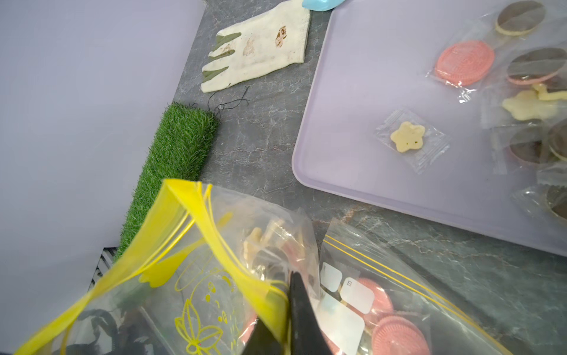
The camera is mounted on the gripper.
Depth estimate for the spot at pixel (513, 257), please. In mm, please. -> 157
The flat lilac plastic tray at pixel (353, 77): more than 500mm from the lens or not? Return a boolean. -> False
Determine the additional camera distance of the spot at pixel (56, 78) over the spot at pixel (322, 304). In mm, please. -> 199
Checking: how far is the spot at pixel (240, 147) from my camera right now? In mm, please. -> 345
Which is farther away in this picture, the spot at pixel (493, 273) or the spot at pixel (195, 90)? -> spot at pixel (195, 90)
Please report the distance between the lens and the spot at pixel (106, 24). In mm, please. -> 434
